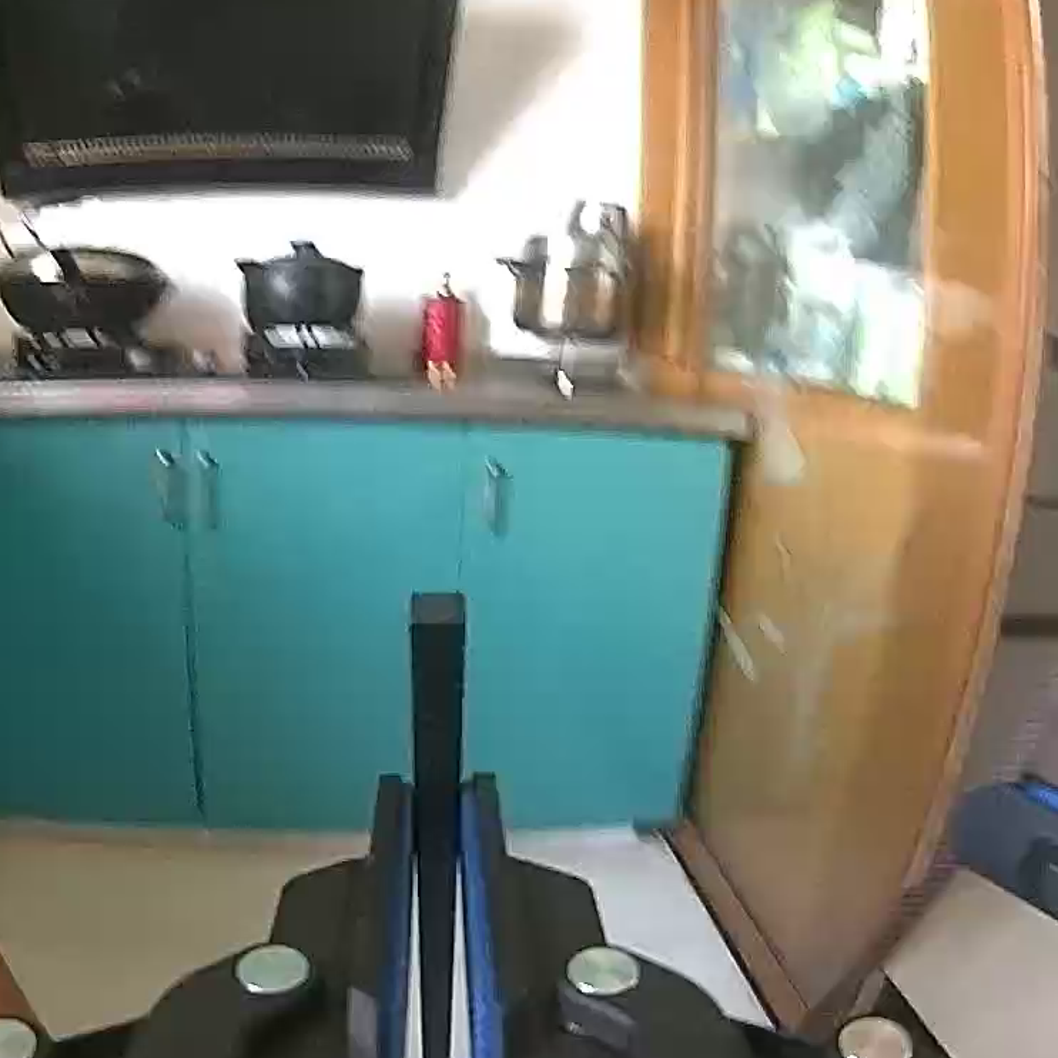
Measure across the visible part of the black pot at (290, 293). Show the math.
Real size ≈ 19.9 cm
Opposite edges: (245, 287), (362, 283)
Size in pixels = sqrt((362 - 245)^2 + (287 - 283)^2) = 117 px
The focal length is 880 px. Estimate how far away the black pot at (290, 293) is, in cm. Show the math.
Distance = focal length * real size / size in pixels = 880 * 19.9 / 117 = 149.7 cm
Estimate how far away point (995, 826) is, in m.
0.14
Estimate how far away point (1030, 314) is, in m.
0.67
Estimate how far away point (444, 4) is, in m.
1.28
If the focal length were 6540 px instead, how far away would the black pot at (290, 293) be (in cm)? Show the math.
Distance = focal length * real size / size in pixels = 6540 * 19.9 / 117 = 1112.4 cm
